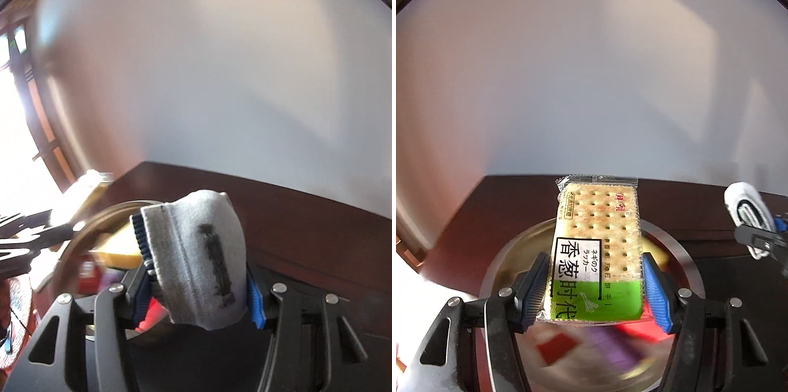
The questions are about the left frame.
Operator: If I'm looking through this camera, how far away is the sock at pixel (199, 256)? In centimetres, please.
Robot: Looks like 8.3 cm.
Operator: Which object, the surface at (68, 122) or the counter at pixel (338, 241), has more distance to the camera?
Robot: The surface at (68, 122) is farther.
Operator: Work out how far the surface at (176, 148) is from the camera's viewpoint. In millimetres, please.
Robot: 557 mm, roughly.
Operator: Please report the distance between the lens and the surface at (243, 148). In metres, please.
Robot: That's 0.413 m.
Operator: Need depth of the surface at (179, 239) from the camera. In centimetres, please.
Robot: 8.8 cm from the camera.
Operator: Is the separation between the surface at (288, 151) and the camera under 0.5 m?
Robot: Yes
